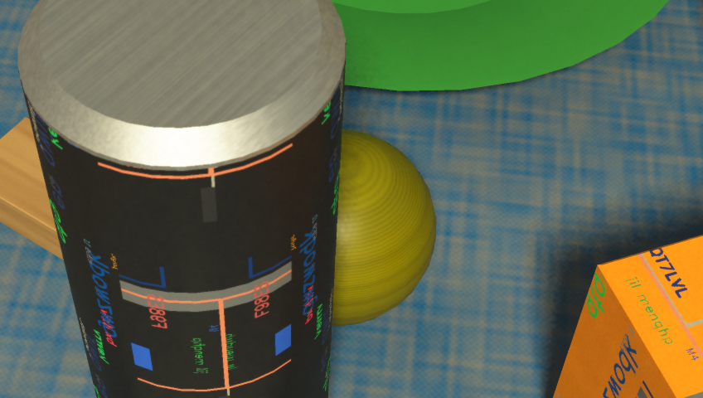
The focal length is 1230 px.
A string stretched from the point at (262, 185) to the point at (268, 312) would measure 4 cm.
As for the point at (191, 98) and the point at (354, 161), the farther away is the point at (354, 161).
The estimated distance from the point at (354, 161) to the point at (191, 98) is 11 cm.
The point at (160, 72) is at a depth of 19 cm.
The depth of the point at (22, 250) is 33 cm.
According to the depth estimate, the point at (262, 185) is 19 cm from the camera.
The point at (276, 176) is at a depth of 19 cm.
